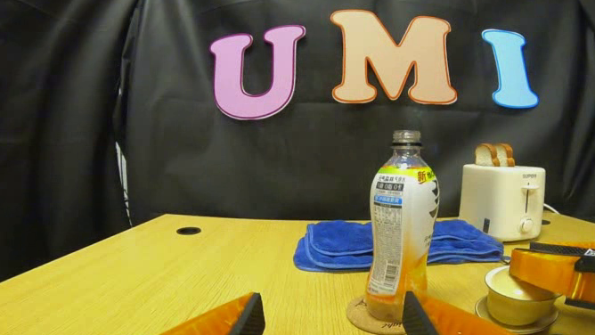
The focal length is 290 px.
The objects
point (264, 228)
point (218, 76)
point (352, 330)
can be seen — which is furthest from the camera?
point (218, 76)

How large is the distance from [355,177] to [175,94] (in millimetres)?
565

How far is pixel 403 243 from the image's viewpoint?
8.40 inches

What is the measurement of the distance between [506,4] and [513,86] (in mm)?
371

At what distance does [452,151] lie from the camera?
70.2cm

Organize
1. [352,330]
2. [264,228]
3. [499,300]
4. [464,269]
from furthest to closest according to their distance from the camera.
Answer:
[264,228], [464,269], [352,330], [499,300]

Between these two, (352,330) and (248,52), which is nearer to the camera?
(352,330)

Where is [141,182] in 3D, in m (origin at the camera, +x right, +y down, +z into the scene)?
(-0.449, 0.044, 0.728)

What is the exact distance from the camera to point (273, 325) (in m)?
0.24

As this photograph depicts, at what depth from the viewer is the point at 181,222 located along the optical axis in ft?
2.12

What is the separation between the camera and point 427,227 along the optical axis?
0.692ft

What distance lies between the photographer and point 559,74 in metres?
0.58

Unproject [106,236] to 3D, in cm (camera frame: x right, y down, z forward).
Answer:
(-57.8, 22.4, 68.8)

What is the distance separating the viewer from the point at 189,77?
29.51 inches

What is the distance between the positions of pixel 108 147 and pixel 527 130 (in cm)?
123.6

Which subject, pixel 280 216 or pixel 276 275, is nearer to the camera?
pixel 276 275

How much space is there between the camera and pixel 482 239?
1.265ft

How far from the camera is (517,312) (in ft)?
0.50

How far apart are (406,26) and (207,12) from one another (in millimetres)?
612

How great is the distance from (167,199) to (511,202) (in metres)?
0.84

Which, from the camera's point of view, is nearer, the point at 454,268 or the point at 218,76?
the point at 454,268

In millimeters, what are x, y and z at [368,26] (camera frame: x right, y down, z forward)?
(184, -449, 687)

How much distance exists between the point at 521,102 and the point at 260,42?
81.5 centimetres
